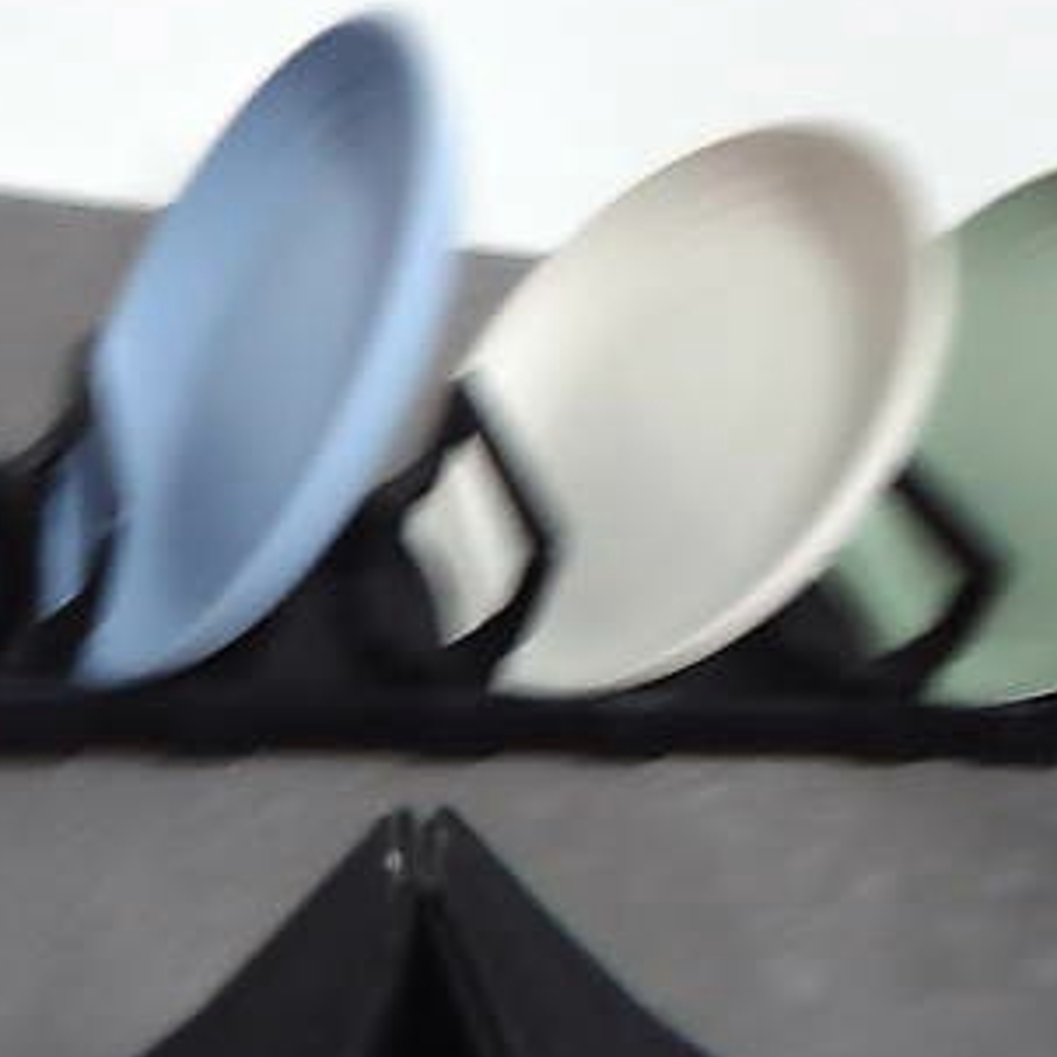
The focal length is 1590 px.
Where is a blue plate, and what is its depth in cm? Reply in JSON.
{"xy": [264, 348], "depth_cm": 47.3}
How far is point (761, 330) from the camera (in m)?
0.506
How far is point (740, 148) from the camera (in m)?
0.531
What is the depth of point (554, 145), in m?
0.817
